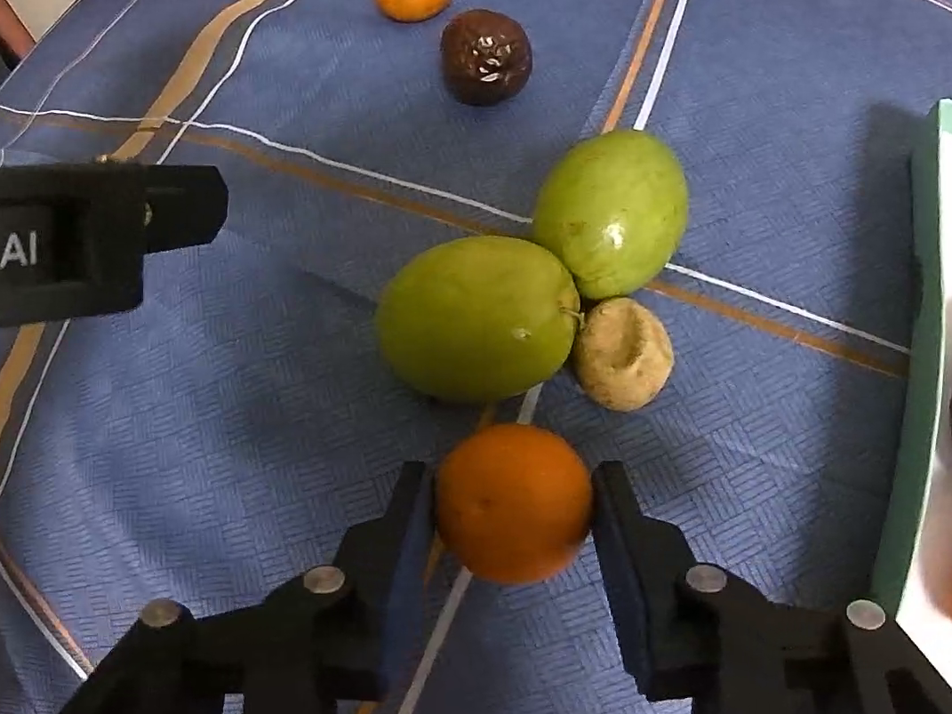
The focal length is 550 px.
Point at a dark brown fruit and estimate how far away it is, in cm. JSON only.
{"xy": [485, 56], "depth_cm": 16.3}
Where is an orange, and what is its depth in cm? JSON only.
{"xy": [514, 502], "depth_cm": 10.3}
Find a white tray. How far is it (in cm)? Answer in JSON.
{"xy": [920, 296], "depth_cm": 12.1}
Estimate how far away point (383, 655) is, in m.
0.07
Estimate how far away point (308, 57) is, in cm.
21.2
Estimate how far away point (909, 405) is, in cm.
11.4
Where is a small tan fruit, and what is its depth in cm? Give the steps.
Location: (622, 354)
Opposite edges: (598, 403), (646, 306)
Apparent size = sqrt((646 - 598)^2 + (403 - 306)^2) = 108 px
Real size: about 2.5 cm
Depth = focal length * real size / apparent size = 550 * 2.5 / 108 = 12.7 cm
